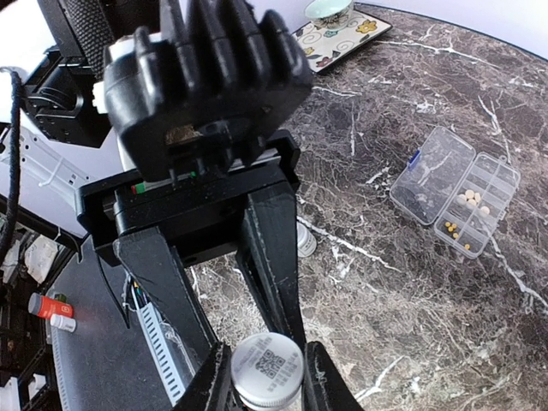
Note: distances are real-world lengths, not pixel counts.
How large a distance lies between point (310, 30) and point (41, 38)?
599 mm

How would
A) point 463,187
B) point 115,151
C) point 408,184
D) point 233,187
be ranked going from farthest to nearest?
1. point 115,151
2. point 408,184
3. point 463,187
4. point 233,187

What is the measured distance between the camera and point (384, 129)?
0.410 m

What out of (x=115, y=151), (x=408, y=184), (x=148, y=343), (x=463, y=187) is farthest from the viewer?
(x=115, y=151)

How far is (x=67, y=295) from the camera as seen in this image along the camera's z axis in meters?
0.633

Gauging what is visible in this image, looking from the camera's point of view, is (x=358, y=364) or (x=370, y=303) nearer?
(x=358, y=364)

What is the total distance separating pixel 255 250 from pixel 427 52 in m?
0.534

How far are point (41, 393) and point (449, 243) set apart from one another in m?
0.927

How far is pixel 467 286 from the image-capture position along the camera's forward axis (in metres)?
0.262

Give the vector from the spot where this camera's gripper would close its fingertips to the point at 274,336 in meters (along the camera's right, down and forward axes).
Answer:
(0.003, -0.007, 0.001)

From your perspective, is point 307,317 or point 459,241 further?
point 307,317

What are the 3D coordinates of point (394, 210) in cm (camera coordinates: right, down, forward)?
(16.2, 0.5, 34.7)

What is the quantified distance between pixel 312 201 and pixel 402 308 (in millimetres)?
193

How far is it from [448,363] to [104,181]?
0.334 meters

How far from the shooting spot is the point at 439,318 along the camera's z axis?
26.2 cm

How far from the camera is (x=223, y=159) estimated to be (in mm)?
75

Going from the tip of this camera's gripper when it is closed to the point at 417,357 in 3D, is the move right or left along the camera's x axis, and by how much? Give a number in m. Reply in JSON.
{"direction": "right", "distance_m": 0.160}

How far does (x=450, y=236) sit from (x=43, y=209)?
843 mm

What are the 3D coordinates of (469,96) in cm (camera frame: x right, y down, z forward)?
(31.4, -16.9, 35.6)

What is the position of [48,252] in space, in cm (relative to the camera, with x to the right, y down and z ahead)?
(-68.5, 14.4, 74.3)

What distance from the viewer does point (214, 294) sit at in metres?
0.420

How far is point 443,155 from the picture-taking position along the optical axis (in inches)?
13.48

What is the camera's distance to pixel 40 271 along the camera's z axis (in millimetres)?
723

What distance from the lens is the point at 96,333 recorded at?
1.677 ft

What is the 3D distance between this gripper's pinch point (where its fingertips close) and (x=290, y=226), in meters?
0.050

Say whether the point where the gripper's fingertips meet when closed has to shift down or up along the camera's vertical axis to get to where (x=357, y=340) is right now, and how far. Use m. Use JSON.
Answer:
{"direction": "down", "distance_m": 0.099}

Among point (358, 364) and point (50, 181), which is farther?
point (50, 181)
